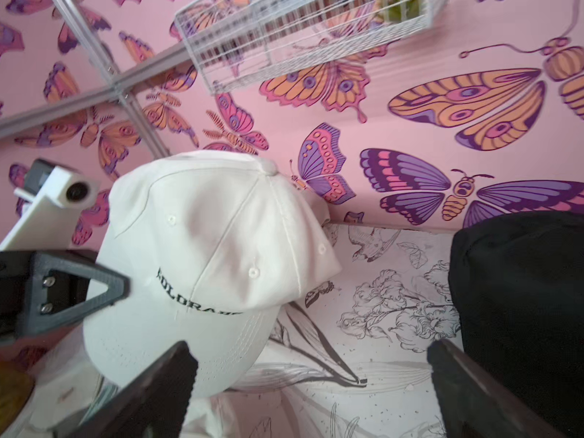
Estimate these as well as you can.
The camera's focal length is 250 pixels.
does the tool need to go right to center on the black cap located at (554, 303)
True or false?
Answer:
True.
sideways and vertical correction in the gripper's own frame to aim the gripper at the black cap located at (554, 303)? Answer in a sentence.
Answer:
The alignment correction needed for the black cap located at (554, 303) in the gripper's frame is 211 millimetres right and 72 millimetres down.
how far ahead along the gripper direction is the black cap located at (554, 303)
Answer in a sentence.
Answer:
The fingertips would draw level with the black cap located at (554, 303) after a forward move of 99 millimetres.
